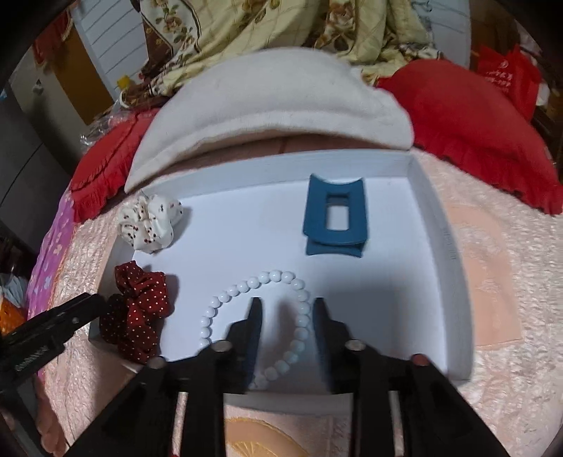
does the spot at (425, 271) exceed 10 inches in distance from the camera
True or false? false
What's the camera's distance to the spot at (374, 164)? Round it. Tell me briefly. Estimated at 8 inches.
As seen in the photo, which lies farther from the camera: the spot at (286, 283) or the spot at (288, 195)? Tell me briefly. It's the spot at (288, 195).
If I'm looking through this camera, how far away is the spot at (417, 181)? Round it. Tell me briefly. 7 inches.
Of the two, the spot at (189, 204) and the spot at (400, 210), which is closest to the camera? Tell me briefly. The spot at (400, 210), by the look of it.
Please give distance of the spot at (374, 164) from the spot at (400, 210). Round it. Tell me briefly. Roughly 2 inches.
